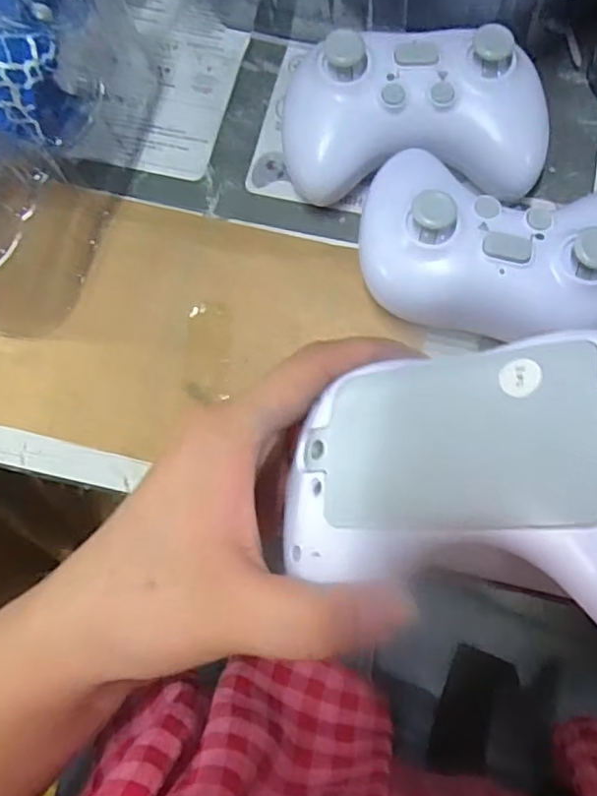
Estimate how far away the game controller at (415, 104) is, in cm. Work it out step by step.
Edge pixels: (281, 116), (548, 114)
True size ~ 11.4 cm
Apparent size = sqrt((548 - 281)**2 + (116 - 114)**2) = 267 px
Focal length ~ 600 px
Depth = focal length * true size / apparent size = 600 * 11.4 / 267 = 25.6 cm
